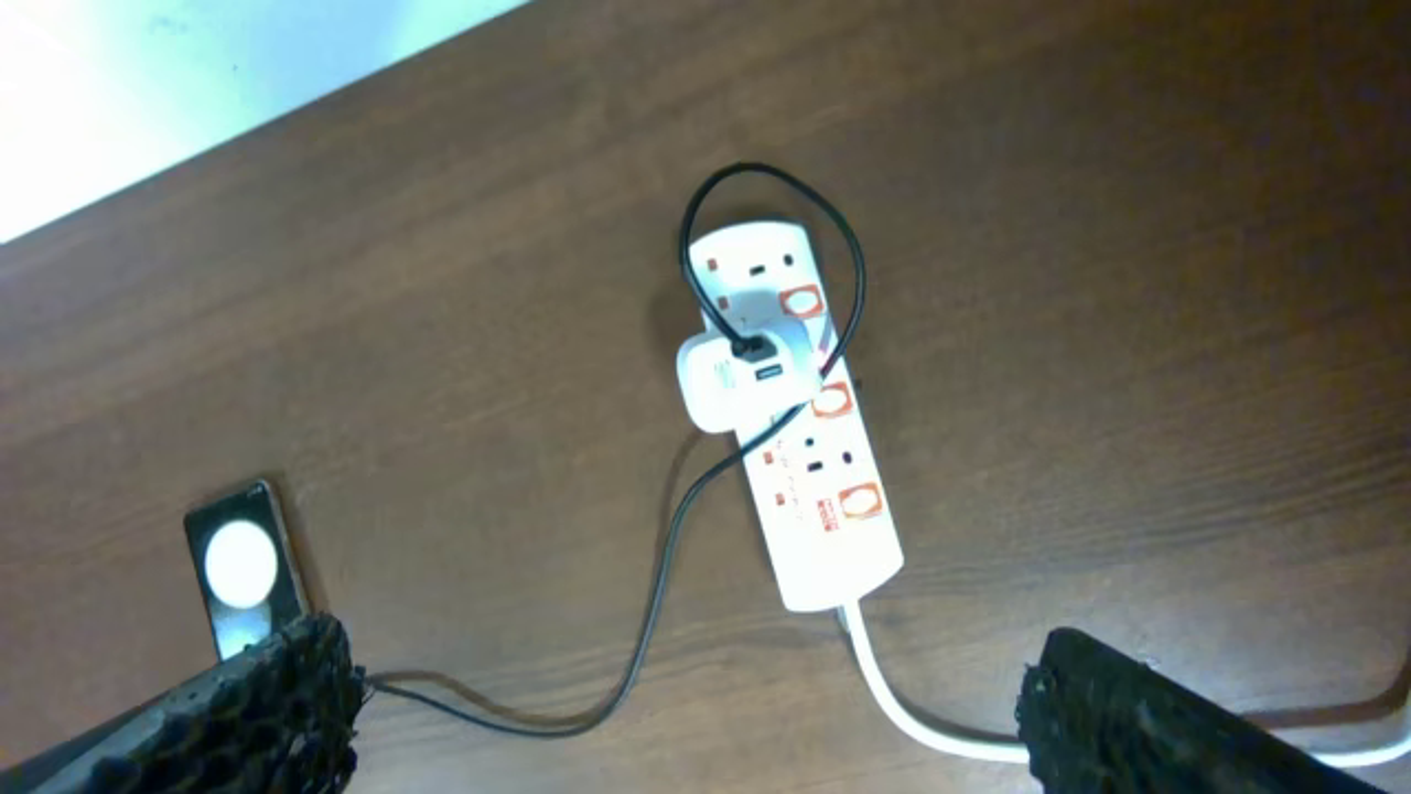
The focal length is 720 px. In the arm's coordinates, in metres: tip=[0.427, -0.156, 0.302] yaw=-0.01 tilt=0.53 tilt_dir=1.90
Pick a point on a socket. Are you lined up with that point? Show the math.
Socket: at (816, 477)
Where the gripper would land: (807, 501)
Offset right in the image ≈ 0.005 m
Offset up in the image ≈ 0.013 m
Image right, in the arm's axes = (cos(yaw), sin(yaw)) = (cos(-0.01), sin(-0.01)) = (1.000, -0.010)
Image up, in the arm's axes = (-sin(yaw), cos(yaw)) = (0.010, 1.000)
Move = offset right * image right + offset up * image up = 0.005 * (1.000, -0.010) + 0.013 * (0.010, 1.000) = (0.005, 0.013) m
Goal = tip + move = (0.427, -0.156) + (0.005, 0.013) = (0.432, -0.143) m
Distance to move = sqrt(0.005^2 + 0.013^2) = 0.014 m
Lined up (within 0.02 m)? 0.014 < 0.02, so yes
